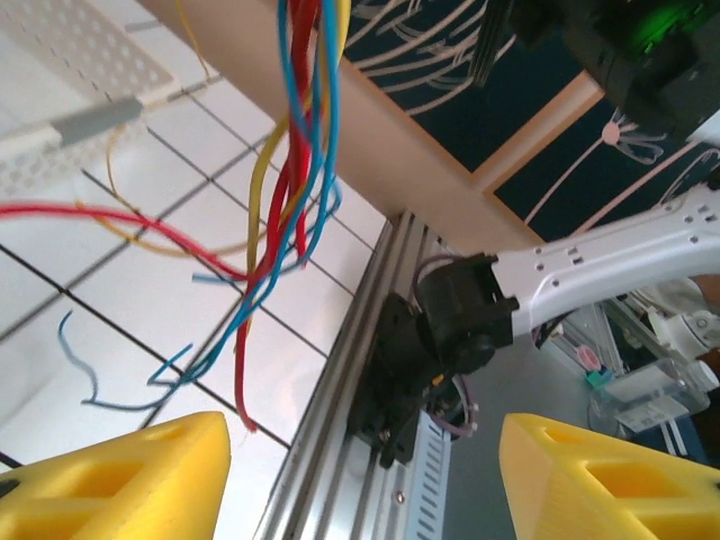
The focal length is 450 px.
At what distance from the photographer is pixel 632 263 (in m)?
0.35

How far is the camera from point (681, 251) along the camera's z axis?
0.34m

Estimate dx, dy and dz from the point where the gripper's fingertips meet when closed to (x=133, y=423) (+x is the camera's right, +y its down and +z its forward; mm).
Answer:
(-146, 63, 191)

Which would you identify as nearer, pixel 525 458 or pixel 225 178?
pixel 525 458

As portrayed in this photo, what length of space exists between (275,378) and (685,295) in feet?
4.01

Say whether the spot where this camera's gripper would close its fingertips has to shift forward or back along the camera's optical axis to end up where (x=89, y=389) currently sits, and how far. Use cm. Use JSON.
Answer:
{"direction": "forward", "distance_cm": 18.7}

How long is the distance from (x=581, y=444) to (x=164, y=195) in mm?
415

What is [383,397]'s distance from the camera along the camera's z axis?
0.42 meters

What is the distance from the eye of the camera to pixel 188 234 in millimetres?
404

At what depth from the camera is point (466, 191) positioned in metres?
0.68

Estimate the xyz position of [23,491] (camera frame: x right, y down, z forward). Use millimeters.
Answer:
(-48, 31, 63)

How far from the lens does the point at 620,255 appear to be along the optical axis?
1.160 ft

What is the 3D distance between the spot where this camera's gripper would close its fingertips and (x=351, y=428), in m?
0.31

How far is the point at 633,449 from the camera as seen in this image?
0.07 metres

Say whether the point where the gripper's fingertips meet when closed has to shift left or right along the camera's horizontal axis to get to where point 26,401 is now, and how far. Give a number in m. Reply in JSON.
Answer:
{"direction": "left", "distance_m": 0.195}

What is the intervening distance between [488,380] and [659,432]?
33.6 cm

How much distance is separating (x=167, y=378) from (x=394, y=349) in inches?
8.24

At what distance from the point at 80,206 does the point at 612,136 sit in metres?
0.62

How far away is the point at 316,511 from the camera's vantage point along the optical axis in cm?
32.6

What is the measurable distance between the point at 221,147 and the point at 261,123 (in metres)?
0.11

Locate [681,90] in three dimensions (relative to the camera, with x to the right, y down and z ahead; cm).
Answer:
(13.6, -7.6, 18.5)

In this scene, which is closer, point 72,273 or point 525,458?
point 525,458

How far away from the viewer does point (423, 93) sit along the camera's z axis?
2.023ft

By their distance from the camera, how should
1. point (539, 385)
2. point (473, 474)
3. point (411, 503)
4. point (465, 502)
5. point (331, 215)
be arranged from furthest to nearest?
1. point (539, 385)
2. point (331, 215)
3. point (473, 474)
4. point (465, 502)
5. point (411, 503)

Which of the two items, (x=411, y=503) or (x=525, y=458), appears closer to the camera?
(x=525, y=458)

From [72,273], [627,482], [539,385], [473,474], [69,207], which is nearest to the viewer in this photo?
[627,482]

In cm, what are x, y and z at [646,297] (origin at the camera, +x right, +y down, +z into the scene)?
(78.8, 6.8, 120.4)
